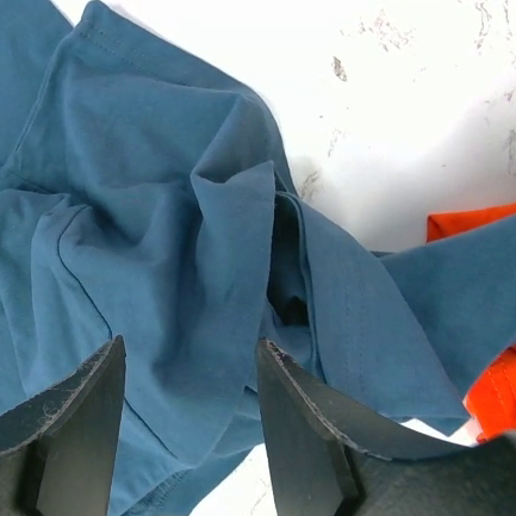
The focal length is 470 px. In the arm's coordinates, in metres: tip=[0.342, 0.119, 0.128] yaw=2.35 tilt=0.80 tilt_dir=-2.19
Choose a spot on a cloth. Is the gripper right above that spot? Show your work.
Cloth: at (141, 215)
Where the gripper would land: (202, 337)
Error right in the image ~ -0.034 m
Error up in the image ~ 0.049 m
Image right, in the arm's axes = (cos(yaw), sin(yaw)) = (cos(2.35), sin(2.35)) = (-0.703, 0.711)
Image up, in the arm's axes = (-sin(yaw), cos(yaw)) = (-0.711, -0.703)
Move = error right * image right + error up * image up = -0.034 * (-0.703, 0.711) + 0.049 * (-0.711, -0.703) = (-0.011, -0.059) m
Goal = tip + move = (0.342, 0.119) + (-0.011, -0.059) = (0.331, 0.060) m
Distance to move = sqrt((-0.011)**2 + (-0.059)**2) = 0.060 m
Lined up (within 0.02 m)? 0.060 >= 0.02, so no
